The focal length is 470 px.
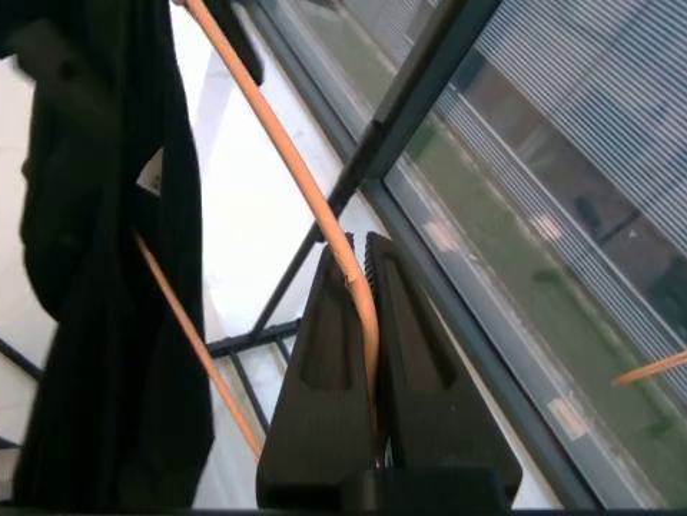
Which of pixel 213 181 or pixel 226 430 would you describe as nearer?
pixel 226 430

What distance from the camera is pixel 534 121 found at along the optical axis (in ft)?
4.625

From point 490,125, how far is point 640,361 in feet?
2.682

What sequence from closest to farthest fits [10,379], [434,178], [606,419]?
[10,379], [606,419], [434,178]

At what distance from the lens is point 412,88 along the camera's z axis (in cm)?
157.5

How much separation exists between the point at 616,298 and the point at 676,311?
13.8cm

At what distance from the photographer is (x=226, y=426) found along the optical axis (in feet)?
3.624

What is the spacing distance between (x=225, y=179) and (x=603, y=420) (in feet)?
4.622

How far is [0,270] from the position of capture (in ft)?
3.612

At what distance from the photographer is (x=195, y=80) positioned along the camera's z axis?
1.926 metres

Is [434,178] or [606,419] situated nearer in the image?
[606,419]

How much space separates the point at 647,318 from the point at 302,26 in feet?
6.244

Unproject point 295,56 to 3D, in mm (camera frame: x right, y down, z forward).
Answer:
(-241, -1007, 2299)

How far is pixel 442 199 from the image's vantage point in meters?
1.710

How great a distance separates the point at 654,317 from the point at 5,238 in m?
1.699

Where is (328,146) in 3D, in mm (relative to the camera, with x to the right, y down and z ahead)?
(-67, -484, 2022)

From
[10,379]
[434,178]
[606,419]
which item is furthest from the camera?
[434,178]

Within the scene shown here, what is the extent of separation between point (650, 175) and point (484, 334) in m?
0.694

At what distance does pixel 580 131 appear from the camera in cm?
131.1

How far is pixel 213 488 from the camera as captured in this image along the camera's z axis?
1.012 meters

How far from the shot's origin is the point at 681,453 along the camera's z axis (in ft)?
3.952

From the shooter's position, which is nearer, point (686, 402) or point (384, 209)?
point (686, 402)

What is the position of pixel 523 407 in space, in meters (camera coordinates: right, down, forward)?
(0.565, 0.472, 1.479)
